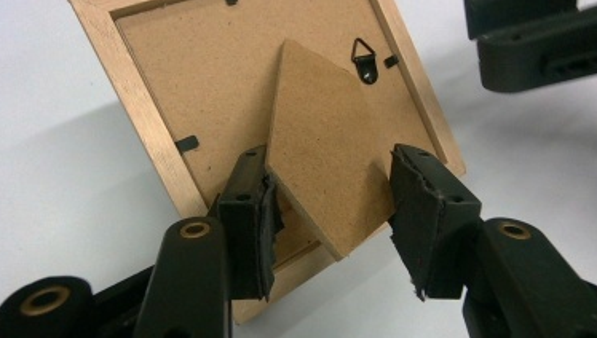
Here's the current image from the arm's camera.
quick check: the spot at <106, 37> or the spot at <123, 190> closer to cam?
The spot at <106, 37>
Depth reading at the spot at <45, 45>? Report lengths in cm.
20.8 centimeters
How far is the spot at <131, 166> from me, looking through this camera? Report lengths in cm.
17.1 centimeters
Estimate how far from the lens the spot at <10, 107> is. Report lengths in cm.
18.3 centimeters
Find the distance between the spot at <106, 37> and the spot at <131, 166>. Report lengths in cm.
9.1 centimeters
